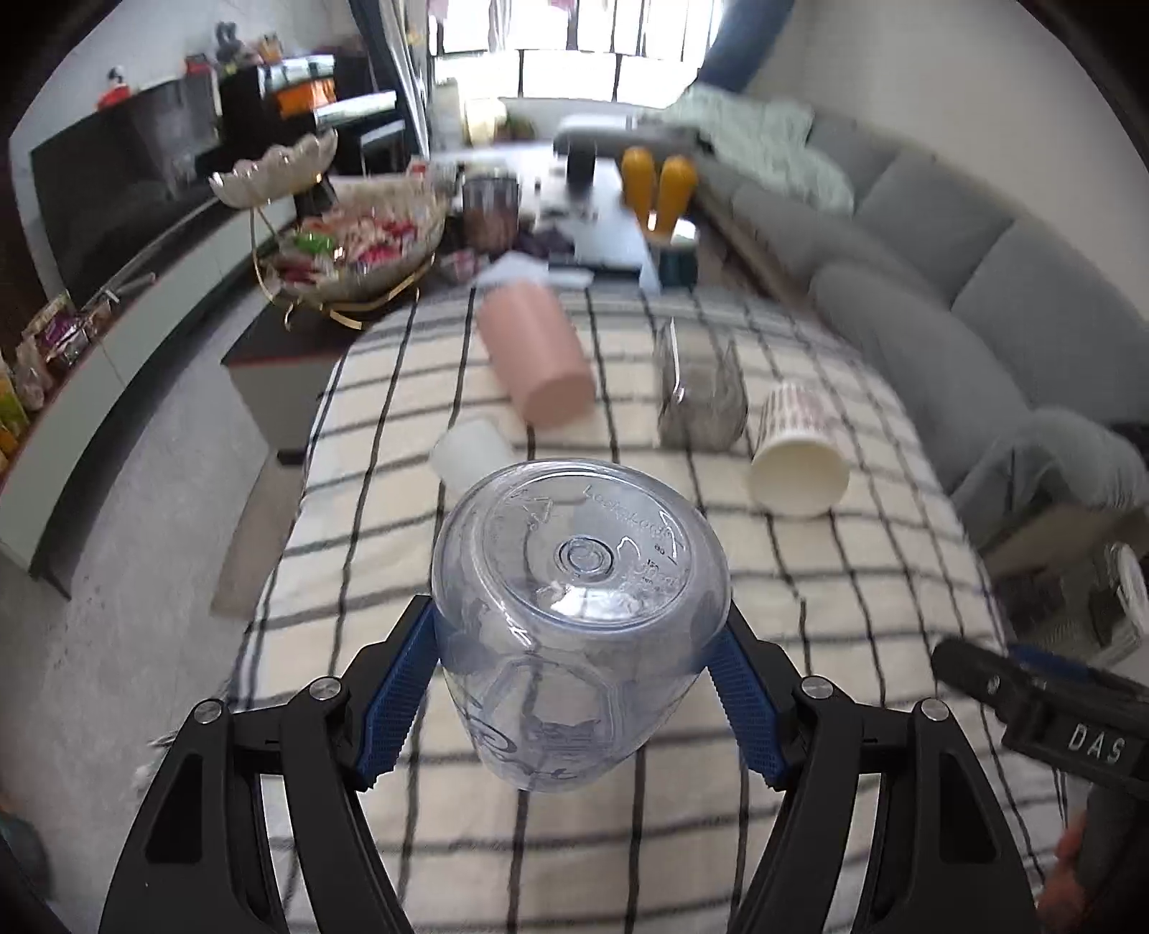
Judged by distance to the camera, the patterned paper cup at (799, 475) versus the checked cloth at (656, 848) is farther.
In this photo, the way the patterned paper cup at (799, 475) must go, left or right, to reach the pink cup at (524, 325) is left.
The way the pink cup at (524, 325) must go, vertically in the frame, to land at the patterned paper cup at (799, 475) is down.
